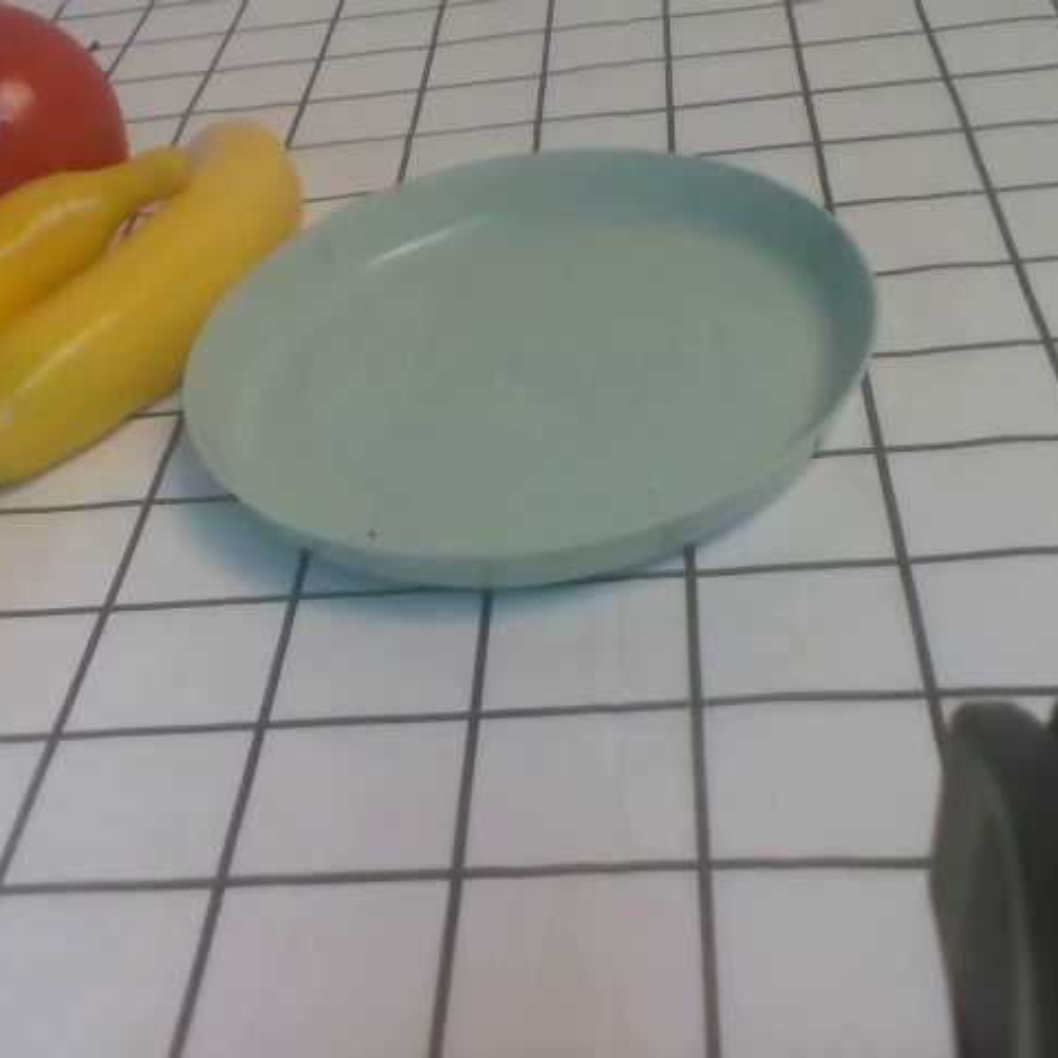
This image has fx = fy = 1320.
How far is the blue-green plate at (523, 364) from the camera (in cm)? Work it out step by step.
True size ≈ 18.2 cm
Edges: (186, 413), (873, 327)
Size in pixels = sqrt((873 - 186)^2 + (413 - 327)^2) = 692 px
Depth = focal length * true size / size in pixels = 1320 * 18.2 / 692 = 34.7 cm
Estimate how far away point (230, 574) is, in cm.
33.2
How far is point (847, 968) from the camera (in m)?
0.237
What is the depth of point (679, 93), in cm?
49.0
